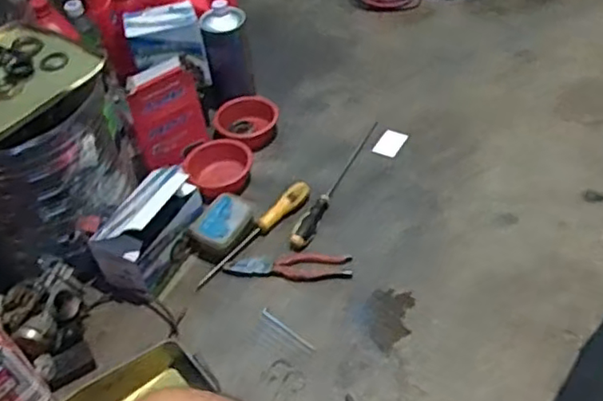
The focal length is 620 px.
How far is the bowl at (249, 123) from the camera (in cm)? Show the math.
Edge pixels: (212, 123), (277, 123)
Physical size across the view ~ 12.5 cm
Size in the image = 277 - 212 = 65 px
Depth = focal length * physical size / size in the image = 620 * 12.5 / 65 = 119.2 cm
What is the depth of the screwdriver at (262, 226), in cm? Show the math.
Edge pixels: (199, 290), (306, 182)
Physical size across the view ~ 24.6 cm
Size in the image = sqrt((306 - 199)**2 + (290 - 182)**2) = 152 px
Depth = focal length * physical size / size in the image = 620 * 24.6 / 152 = 100.3 cm
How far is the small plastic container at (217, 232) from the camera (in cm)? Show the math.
Edge pixels: (249, 202), (198, 256)
Physical size across the view ~ 11.9 cm
Size in the image = sqrt((249 - 198)**2 + (256 - 202)**2) = 74 px
Depth = focal length * physical size / size in the image = 620 * 11.9 / 74 = 99.7 cm
